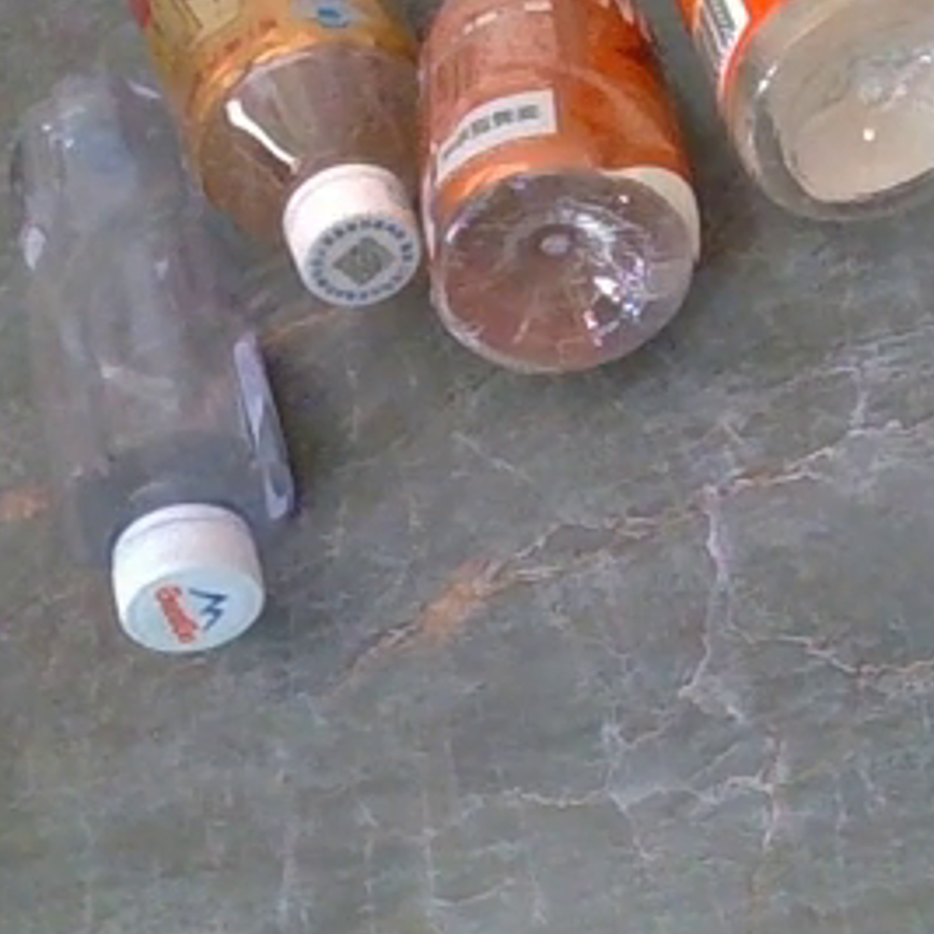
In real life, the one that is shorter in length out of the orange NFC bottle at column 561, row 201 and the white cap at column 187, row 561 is the white cap.
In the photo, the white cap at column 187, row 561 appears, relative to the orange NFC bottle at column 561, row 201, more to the left.
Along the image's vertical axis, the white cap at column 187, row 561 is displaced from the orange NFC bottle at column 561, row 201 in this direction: down.
